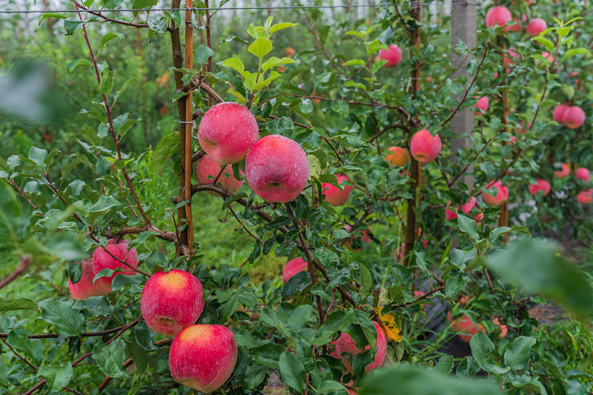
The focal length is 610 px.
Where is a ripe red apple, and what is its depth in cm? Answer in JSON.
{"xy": [203, 356], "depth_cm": 70.4}
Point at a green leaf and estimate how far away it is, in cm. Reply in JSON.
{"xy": [62, 316], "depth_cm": 77.6}
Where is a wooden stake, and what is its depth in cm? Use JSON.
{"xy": [414, 162], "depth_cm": 124.3}
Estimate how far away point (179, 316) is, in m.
0.73
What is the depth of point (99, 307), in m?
0.82
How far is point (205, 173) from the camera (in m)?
0.87
